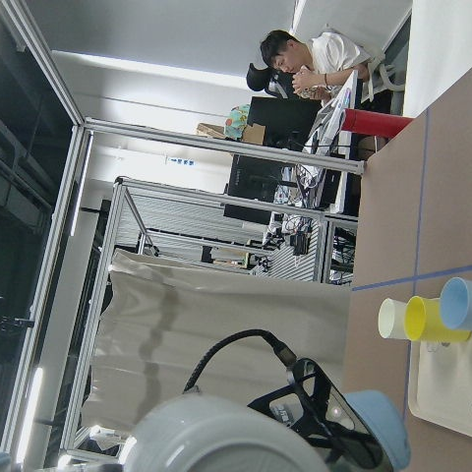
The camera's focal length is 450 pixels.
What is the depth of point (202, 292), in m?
1.958
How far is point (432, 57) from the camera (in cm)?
129.8
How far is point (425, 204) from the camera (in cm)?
98.9
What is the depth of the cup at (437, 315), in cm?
73.9
